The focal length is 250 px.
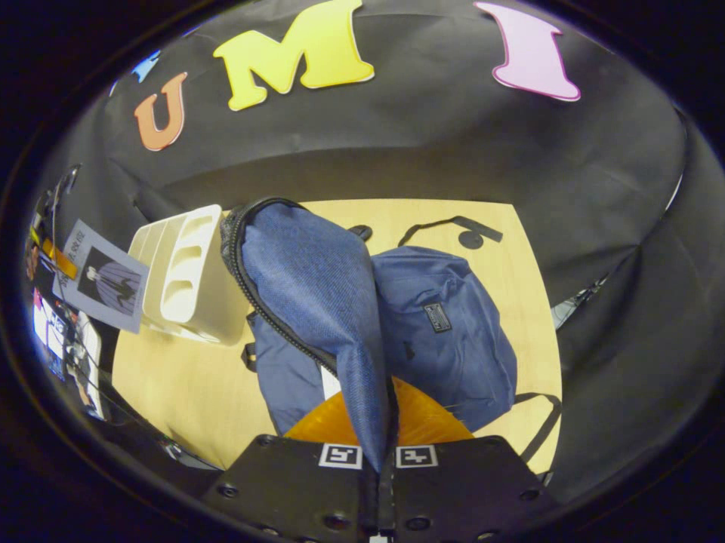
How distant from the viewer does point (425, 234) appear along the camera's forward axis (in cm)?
53.4

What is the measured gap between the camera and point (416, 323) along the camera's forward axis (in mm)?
355

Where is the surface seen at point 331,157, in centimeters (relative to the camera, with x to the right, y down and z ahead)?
(-7.1, -29.5, 50.8)

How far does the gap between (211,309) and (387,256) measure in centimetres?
31.4

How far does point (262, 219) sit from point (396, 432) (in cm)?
13.5

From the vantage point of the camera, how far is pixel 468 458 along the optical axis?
54mm

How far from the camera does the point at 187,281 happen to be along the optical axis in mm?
370

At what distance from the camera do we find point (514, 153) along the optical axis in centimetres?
40.4

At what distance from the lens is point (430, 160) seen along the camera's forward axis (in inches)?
18.86

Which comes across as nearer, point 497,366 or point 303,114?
point 497,366

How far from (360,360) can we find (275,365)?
0.319 m

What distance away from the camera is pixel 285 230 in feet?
0.414

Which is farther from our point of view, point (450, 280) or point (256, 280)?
point (450, 280)

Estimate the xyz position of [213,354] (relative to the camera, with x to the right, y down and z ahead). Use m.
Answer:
(-0.317, 0.187, 0.425)

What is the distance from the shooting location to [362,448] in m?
0.067

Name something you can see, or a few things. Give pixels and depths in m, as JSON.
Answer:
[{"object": "navy fabric schoolbag", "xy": [442, 332], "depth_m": 0.343}]

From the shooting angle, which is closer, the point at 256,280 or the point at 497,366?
the point at 256,280

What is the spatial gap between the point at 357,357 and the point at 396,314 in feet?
0.909
